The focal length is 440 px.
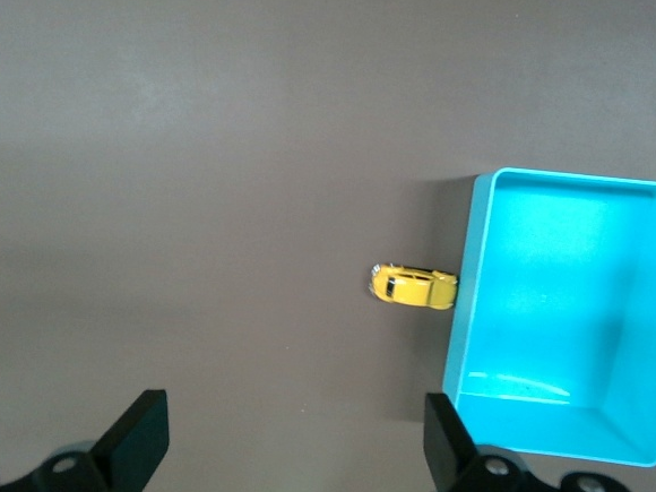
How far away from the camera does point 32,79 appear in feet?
1.79

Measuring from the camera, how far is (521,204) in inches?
21.49

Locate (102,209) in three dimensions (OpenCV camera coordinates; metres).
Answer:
(-0.297, -0.048, 0.574)

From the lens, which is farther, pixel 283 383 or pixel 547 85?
pixel 283 383

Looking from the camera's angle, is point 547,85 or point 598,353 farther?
point 598,353

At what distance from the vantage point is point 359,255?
22.43 inches

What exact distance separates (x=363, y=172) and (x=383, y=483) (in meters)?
0.45

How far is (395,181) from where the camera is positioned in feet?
1.80

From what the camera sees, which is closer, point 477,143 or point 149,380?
point 477,143

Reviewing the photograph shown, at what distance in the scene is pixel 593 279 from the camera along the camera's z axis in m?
0.56

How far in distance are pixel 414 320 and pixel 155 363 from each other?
1.200 ft

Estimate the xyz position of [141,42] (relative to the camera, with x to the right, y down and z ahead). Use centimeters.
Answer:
(-22.7, -24.9, 52.9)

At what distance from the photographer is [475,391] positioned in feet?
1.97

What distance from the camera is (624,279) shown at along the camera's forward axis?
1.827 feet

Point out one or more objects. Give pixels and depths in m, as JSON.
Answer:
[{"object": "teal bin", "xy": [644, 309], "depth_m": 0.536}]

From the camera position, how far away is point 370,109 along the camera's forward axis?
1.742 feet

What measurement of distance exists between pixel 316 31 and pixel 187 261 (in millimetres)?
333

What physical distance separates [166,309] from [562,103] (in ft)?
1.87
